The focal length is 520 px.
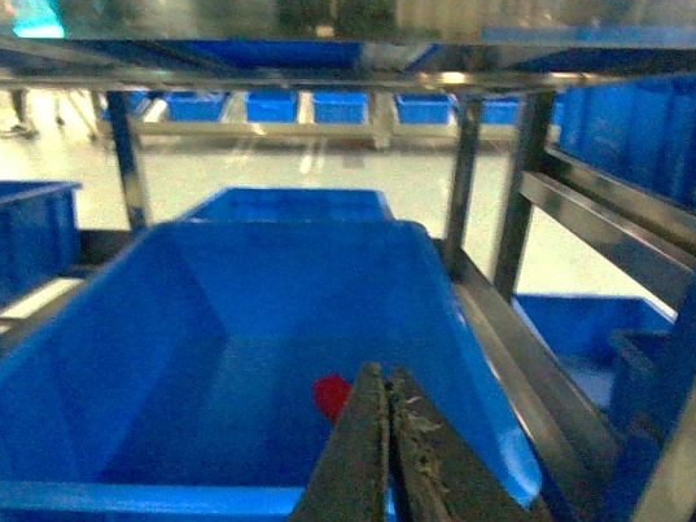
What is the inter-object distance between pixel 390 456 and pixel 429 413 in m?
0.012

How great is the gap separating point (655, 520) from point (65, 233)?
1.082m

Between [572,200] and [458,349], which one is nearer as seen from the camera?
[458,349]

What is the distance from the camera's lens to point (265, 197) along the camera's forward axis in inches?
42.31

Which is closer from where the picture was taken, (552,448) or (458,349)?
(458,349)

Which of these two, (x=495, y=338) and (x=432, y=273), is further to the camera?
(x=495, y=338)

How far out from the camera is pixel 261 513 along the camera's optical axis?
0.230m

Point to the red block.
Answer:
(331, 395)

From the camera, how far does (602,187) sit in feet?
2.526

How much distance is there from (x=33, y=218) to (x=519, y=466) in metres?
0.965

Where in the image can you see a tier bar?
(296, 73)

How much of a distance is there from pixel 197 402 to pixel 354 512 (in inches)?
21.45

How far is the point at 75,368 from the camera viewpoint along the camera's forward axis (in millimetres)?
412

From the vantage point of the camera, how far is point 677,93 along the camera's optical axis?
675 mm

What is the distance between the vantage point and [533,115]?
3.069ft

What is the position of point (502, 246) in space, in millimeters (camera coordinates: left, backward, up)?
(-302, -1038, 27)

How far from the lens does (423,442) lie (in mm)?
77

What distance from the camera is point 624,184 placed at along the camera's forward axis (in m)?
0.714

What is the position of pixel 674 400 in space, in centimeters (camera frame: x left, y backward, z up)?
(-20.3, -33.0, -8.7)
